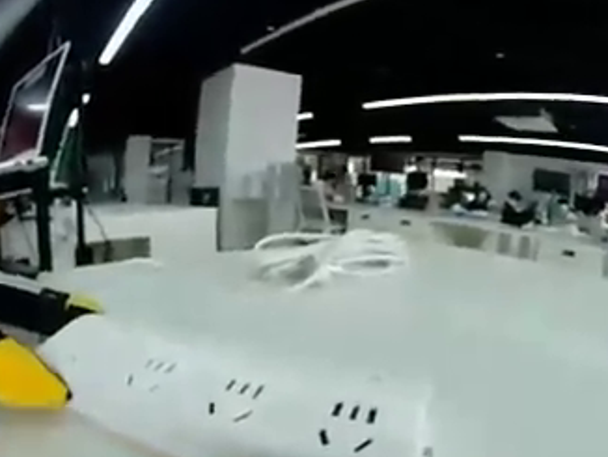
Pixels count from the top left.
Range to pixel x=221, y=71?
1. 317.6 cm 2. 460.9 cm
2
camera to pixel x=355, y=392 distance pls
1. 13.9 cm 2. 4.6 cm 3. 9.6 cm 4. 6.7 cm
1
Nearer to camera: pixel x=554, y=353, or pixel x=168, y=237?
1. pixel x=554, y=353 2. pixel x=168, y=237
1
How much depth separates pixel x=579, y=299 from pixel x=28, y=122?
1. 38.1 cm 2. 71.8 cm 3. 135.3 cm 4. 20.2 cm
4
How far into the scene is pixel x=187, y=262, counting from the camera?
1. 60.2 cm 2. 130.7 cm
1
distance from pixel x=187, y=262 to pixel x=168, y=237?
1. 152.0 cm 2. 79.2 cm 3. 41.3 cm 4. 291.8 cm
1
